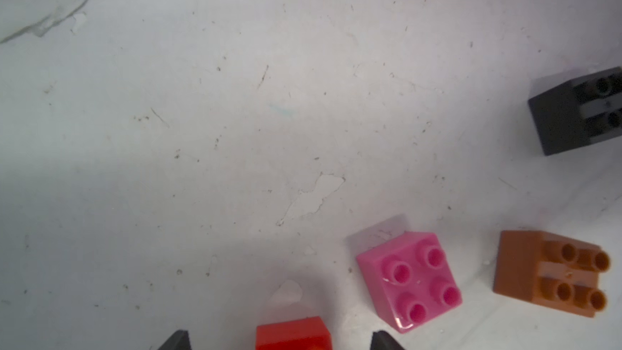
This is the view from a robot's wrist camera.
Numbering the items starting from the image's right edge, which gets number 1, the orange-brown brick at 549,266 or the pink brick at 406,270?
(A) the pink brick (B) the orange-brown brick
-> B
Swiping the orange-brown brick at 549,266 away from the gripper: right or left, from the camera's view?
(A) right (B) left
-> A
